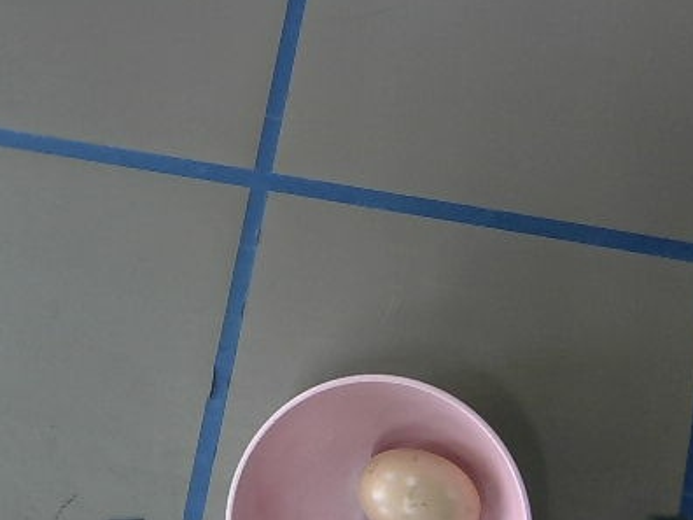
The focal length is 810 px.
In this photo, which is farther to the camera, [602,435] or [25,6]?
[25,6]

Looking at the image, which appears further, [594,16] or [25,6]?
[25,6]

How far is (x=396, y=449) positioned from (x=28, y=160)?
256 mm

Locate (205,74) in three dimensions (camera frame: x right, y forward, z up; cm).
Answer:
(-7.8, 44.3, 10.2)

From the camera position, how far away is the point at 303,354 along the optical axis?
42.5cm

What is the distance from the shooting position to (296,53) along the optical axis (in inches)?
17.29

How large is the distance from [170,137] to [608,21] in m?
0.241

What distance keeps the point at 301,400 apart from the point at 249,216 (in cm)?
11.4

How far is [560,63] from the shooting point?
0.425 m

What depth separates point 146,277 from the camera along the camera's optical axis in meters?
0.436

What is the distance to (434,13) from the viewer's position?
434 millimetres

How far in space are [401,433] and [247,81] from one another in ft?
0.670

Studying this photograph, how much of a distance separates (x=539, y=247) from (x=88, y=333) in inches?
9.62

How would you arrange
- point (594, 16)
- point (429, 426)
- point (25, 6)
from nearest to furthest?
1. point (429, 426)
2. point (594, 16)
3. point (25, 6)

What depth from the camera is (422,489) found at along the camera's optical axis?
14.79 inches

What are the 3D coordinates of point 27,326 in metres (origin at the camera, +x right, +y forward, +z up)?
(-0.175, 0.440, -0.036)

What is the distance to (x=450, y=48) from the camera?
43.1cm

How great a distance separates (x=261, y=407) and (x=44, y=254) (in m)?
0.147

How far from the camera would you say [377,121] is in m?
0.432

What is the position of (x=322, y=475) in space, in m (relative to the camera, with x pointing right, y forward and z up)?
(-0.012, 0.413, -0.109)

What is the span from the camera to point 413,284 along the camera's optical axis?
1.387 feet

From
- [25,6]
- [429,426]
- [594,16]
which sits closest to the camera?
[429,426]
